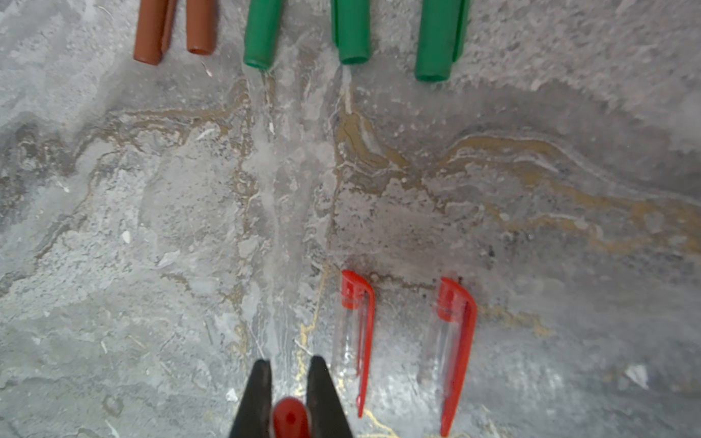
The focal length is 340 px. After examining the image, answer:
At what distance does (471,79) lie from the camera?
0.121m

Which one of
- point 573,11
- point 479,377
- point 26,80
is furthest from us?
point 26,80

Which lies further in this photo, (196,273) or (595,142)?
(196,273)

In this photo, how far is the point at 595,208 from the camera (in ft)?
0.397

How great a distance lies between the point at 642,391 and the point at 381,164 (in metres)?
0.101

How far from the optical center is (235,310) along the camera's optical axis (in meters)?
0.150

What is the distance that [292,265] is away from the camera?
0.466 feet

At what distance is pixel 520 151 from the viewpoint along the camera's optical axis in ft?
0.400

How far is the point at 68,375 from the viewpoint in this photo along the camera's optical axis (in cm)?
17.6

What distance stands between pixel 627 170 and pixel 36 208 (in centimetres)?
26.6

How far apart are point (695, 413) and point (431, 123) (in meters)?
0.109

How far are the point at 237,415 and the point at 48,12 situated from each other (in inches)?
8.44

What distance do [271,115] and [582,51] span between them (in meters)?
0.105

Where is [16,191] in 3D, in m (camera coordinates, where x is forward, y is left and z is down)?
(0.169, 0.197, -0.014)

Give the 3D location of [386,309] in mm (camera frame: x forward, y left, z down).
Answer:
(137, -12, 32)

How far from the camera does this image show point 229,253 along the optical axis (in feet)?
0.482

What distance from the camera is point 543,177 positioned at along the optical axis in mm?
122

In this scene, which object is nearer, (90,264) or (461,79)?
(461,79)

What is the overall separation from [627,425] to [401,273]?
0.252 ft

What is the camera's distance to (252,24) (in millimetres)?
123

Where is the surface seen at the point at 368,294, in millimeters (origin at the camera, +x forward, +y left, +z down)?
(135, -5, 26)

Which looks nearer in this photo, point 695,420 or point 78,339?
point 695,420

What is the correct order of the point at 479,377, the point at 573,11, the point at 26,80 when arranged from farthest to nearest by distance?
the point at 26,80, the point at 479,377, the point at 573,11
